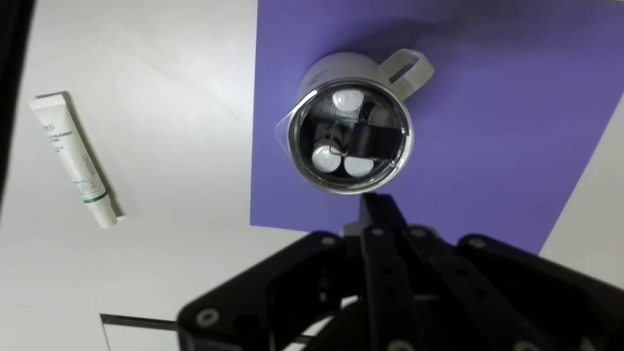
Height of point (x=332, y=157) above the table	9cm
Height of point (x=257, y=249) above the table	0cm
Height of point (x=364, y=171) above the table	9cm
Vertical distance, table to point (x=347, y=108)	9cm
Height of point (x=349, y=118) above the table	9cm
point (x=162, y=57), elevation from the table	0cm
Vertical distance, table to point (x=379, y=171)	10cm
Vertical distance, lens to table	33cm
